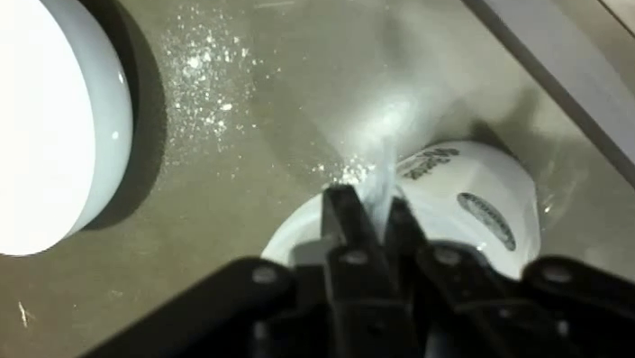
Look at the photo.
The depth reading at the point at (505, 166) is 291 millimetres.
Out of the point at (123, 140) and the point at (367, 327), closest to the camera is the point at (367, 327).
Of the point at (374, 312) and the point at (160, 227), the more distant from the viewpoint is the point at (160, 227).
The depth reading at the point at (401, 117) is 327 millimetres.
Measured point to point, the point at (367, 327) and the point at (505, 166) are 207 millimetres apart.
